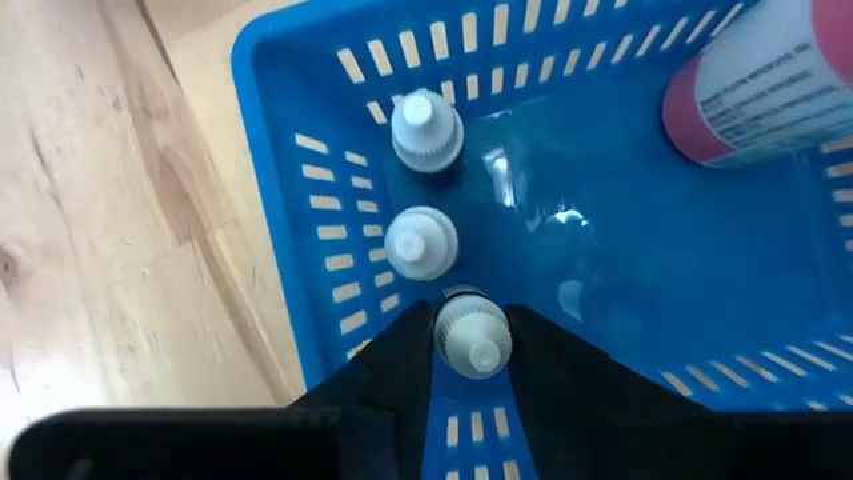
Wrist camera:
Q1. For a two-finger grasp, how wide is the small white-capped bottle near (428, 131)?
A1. 16 mm

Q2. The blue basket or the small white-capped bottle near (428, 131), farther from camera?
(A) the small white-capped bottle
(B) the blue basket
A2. B

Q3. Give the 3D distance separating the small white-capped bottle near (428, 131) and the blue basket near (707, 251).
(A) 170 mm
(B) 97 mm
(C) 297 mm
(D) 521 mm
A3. B

